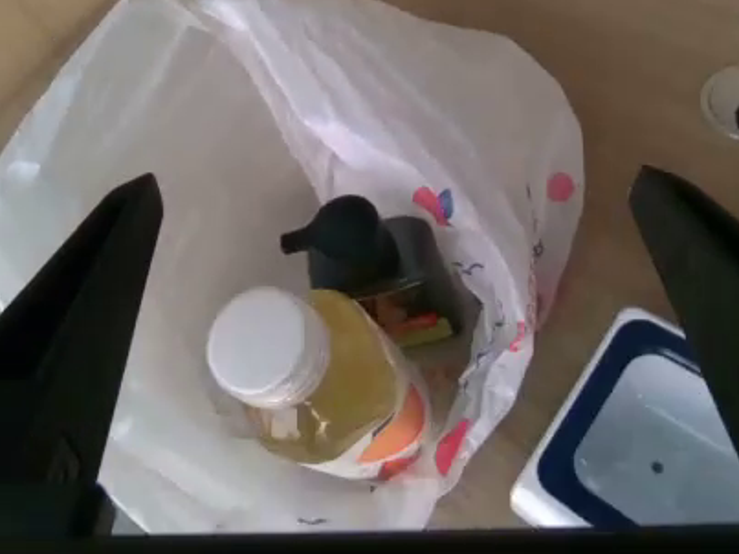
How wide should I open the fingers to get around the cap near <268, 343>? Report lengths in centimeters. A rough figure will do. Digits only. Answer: 4
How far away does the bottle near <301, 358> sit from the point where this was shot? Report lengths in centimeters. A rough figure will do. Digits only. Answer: 20
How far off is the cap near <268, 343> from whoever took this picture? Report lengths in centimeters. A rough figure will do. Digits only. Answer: 20
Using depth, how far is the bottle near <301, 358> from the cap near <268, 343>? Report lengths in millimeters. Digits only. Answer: 13
